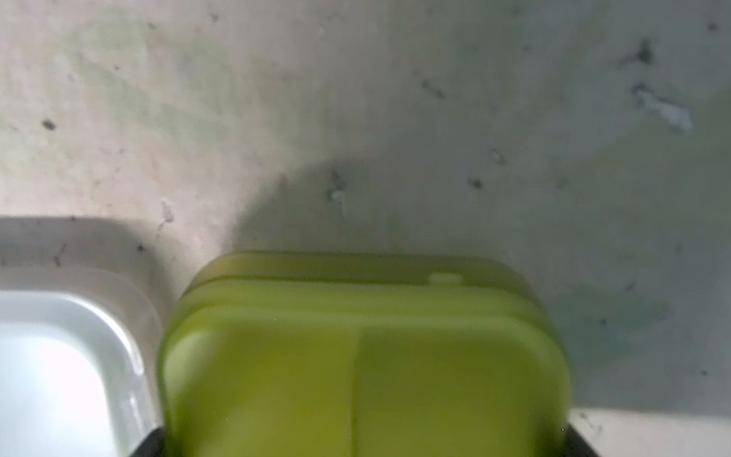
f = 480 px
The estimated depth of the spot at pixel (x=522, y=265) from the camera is 9.9 centimetres.
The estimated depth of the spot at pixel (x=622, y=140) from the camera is 8.6 centimetres.
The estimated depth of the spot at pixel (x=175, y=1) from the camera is 8.3 centimetres.
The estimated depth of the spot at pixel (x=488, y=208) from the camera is 9.4 centimetres.
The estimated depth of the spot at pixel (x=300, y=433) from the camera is 8.8 centimetres.
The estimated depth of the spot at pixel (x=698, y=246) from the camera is 9.3 centimetres.
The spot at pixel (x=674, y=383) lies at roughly 10.7 centimetres from the camera.
